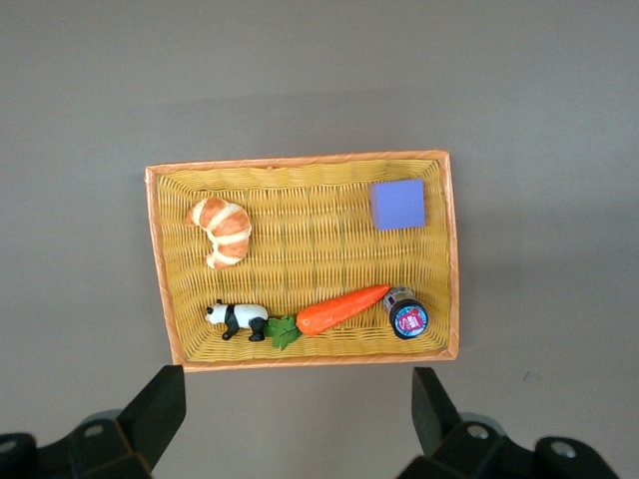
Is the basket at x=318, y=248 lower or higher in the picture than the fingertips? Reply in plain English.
The basket at x=318, y=248 is higher in the picture.
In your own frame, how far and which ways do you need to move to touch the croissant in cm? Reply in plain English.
About 12.1cm to the left, 6.0cm up and 36.0cm forward.
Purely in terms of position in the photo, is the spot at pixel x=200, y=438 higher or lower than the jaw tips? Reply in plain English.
The spot at pixel x=200, y=438 is lower in the photo.
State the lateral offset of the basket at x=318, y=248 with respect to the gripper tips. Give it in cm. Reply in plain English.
Roughly 0.3cm to the right.
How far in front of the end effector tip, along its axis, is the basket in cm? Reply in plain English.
Approximately 41.0cm.
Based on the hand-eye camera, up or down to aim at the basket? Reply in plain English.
Should be up.
